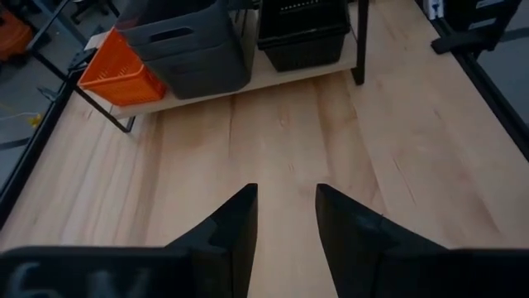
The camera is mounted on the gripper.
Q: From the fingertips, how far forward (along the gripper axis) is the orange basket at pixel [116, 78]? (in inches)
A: about 11.5 inches
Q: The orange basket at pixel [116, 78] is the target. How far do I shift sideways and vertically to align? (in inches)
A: left by 8.7 inches and up by 1.0 inches
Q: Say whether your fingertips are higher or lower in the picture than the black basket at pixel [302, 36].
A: lower
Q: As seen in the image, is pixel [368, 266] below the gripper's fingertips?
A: yes
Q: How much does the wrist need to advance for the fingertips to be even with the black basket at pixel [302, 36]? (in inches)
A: about 9.9 inches
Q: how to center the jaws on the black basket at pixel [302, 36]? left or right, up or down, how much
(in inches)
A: right by 1.3 inches and up by 3.0 inches
